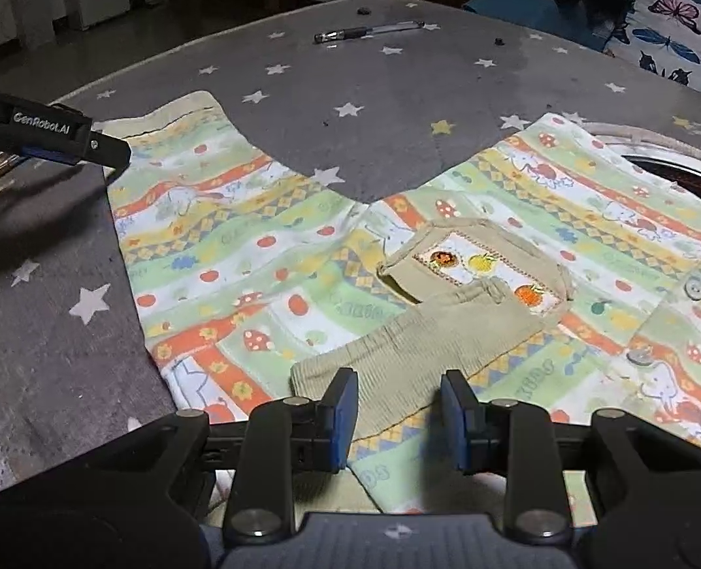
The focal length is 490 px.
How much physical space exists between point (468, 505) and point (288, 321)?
10.4 cm

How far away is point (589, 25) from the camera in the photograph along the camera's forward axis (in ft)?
4.63

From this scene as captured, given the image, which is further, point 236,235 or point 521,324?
point 236,235

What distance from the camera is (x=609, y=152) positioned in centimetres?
31.0

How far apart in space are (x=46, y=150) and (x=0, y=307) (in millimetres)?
93

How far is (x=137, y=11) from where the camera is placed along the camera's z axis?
3525 mm

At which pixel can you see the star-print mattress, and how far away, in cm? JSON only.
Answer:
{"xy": [398, 92], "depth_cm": 38.6}

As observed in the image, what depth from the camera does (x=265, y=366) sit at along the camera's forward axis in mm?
185

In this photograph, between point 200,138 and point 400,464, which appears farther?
point 200,138

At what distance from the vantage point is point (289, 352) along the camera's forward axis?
7.49 inches

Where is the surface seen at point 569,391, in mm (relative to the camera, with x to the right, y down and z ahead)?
(78, 39, 159)

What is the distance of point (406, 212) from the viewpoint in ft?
0.81

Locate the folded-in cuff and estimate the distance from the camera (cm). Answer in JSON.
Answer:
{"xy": [398, 359], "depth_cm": 17.6}

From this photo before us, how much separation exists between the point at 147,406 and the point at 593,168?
308 millimetres

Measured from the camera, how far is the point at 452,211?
254 mm

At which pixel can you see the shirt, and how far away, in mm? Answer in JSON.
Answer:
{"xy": [528, 267], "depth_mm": 229}

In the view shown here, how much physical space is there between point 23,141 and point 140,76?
307mm

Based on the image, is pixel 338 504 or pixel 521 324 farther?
pixel 521 324

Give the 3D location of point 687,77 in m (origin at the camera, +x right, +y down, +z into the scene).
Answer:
(1.115, -0.693, 1.230)

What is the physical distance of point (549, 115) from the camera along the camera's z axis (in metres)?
0.33
